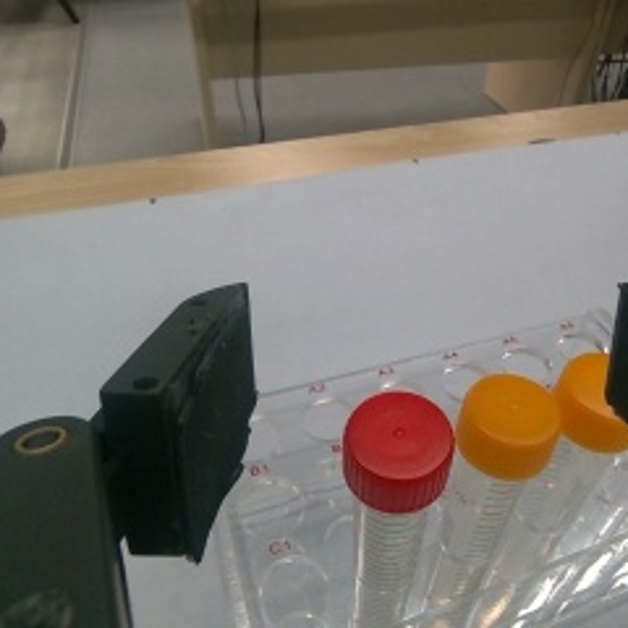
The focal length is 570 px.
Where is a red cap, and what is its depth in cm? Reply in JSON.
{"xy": [399, 440], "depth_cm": 10.3}
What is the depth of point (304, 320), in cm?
30.8
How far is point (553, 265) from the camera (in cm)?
35.6
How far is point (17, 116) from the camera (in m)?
2.005
